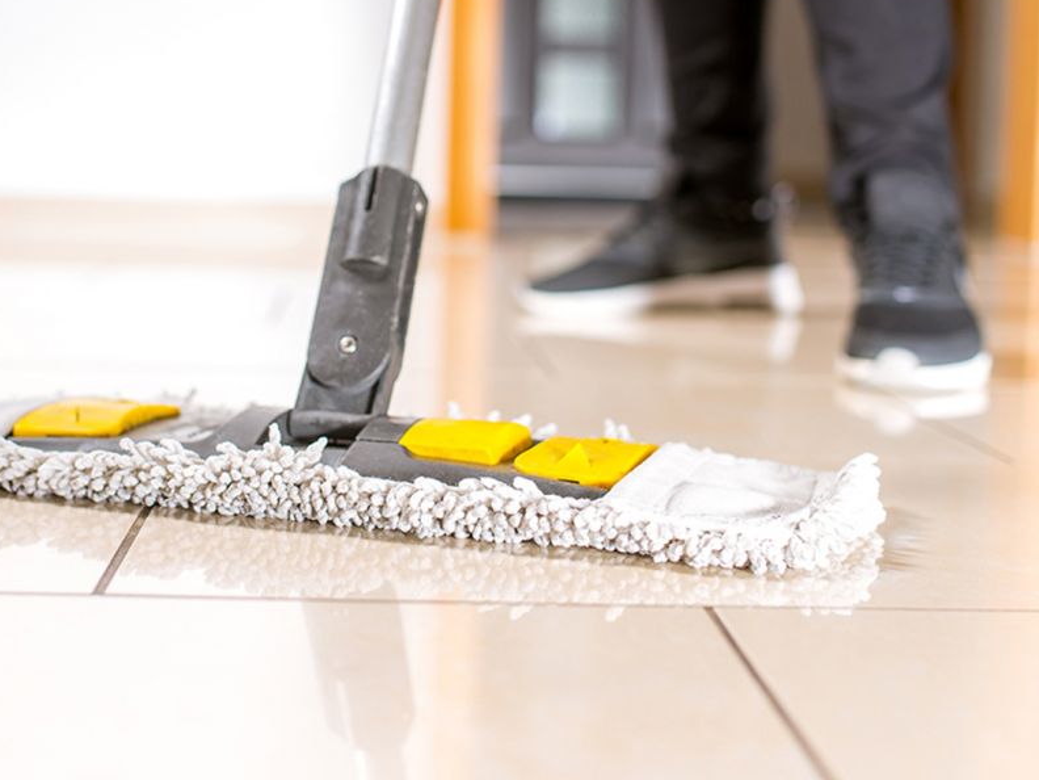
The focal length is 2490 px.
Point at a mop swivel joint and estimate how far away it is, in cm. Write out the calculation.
Pixel: (362, 305)
Opposite edges: (331, 435), (394, 168)
Size in pixels = √((394 - 331)² + (435 - 168)²) = 274 px
Real size ≈ 12.6 cm
Depth = focal length · real size / size in pixels = 2490 · 12.6 / 274 = 114.5 cm
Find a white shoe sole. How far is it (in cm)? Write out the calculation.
Pixel: (676, 296)
Opposite edges: (518, 302), (802, 284)
Size in pixels = √((802 - 518)² + (302 - 284)²) = 285 px
Real size ≈ 23.1 cm
Depth = focal length · real size / size in pixels = 2490 · 23.1 / 285 = 201.8 cm
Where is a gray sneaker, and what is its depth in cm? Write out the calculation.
Pixel: (911, 289)
Opposite edges: (895, 172), (924, 389)
Size in pixels = √((924 - 895)² + (389 - 172)²) = 219 px
Real size ≈ 13.8 cm
Depth = focal length · real size / size in pixels = 2490 · 13.8 / 219 = 156.9 cm
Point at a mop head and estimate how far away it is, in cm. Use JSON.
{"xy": [424, 510], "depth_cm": 104.7}
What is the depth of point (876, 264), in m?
1.591
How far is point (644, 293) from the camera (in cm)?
200.0
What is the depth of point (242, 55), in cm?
307.1
